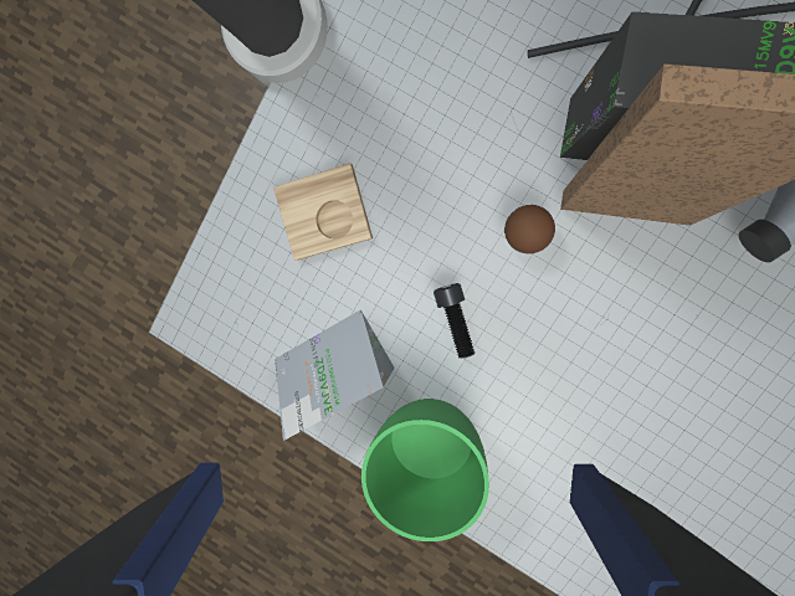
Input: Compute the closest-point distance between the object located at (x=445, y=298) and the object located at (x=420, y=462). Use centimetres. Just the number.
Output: 4.0
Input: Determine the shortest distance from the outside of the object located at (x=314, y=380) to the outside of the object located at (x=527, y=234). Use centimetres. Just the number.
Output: 14.3
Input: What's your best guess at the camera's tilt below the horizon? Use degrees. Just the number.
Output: 79
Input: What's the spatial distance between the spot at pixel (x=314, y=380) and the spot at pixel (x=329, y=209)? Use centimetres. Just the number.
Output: 15.4
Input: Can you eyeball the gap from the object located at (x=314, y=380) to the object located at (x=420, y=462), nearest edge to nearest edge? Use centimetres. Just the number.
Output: 2.5
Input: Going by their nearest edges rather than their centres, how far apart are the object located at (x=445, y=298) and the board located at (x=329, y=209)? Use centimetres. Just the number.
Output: 7.2
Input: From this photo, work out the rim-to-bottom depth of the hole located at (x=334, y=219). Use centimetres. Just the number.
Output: 0.7
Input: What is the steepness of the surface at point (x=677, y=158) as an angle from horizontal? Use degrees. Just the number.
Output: 79
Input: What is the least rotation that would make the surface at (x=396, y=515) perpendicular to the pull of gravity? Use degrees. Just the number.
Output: 89
